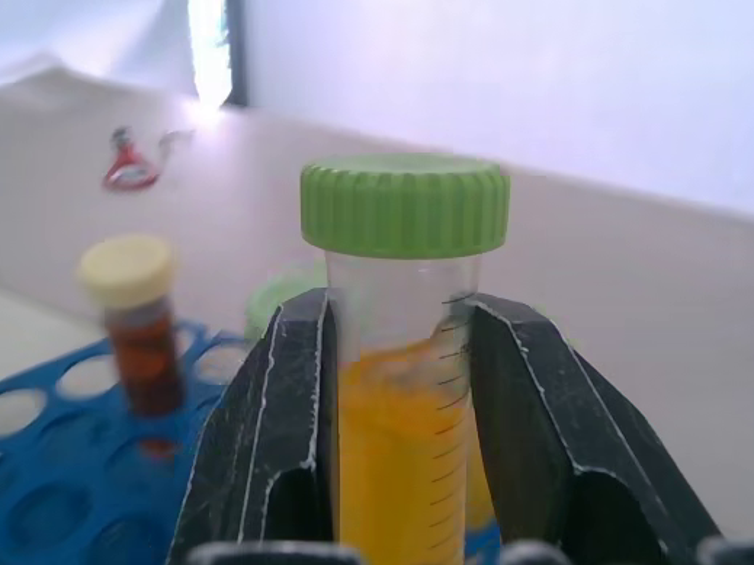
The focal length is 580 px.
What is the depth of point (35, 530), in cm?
19.5
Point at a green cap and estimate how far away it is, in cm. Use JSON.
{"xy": [381, 205], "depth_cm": 8.1}
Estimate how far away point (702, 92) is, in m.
0.748
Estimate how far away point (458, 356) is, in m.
0.096
